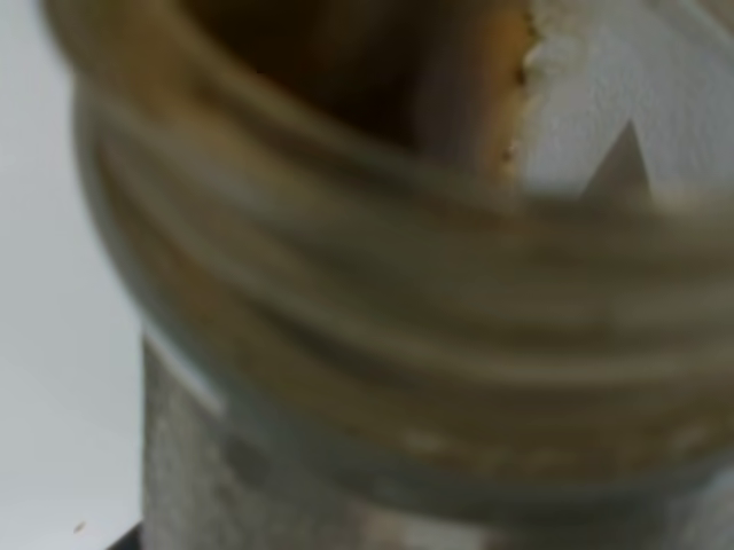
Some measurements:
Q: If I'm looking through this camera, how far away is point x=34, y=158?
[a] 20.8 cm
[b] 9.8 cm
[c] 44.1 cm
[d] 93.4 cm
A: a
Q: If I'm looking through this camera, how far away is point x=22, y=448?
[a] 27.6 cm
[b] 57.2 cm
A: a
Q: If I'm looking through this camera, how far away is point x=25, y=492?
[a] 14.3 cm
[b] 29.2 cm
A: b
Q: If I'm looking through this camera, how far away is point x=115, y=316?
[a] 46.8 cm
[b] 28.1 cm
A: b
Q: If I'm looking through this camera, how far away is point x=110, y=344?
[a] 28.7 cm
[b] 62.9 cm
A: a
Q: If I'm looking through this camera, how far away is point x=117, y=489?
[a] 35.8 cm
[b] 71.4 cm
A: a
